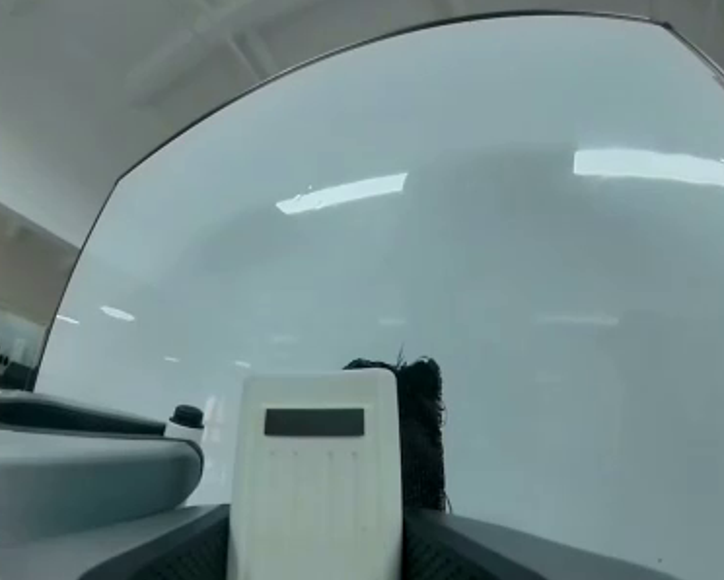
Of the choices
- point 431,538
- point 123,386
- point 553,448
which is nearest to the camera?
point 431,538

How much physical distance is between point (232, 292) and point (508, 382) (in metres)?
0.220

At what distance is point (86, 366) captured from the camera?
1.011 ft

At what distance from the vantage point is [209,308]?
248 millimetres

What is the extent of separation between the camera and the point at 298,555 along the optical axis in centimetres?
5.7

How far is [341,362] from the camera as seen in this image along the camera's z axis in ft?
0.576

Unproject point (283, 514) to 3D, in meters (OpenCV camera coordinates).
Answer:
(-0.021, 0.062, 0.064)

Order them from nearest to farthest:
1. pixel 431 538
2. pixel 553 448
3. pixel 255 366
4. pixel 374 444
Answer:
1. pixel 431 538
2. pixel 374 444
3. pixel 553 448
4. pixel 255 366

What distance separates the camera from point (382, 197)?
23.0 cm

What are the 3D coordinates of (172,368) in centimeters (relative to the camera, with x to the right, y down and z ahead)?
(-17.8, 6.7, 23.3)

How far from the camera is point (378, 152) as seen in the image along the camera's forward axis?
0.258 meters

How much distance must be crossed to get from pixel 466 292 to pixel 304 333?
0.106 m

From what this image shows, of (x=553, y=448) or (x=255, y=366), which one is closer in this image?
(x=553, y=448)

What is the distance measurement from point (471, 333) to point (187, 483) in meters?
0.155

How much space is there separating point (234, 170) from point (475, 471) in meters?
0.397

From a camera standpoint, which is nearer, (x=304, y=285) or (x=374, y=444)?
(x=374, y=444)

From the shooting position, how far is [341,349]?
18.0cm

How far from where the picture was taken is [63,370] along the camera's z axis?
33.9 cm

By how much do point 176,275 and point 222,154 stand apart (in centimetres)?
20.3

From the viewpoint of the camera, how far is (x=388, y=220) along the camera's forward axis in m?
0.217

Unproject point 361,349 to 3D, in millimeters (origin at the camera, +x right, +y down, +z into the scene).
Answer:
(0, 35, 175)

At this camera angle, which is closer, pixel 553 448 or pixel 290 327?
pixel 553 448

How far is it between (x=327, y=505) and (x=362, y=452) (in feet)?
0.060
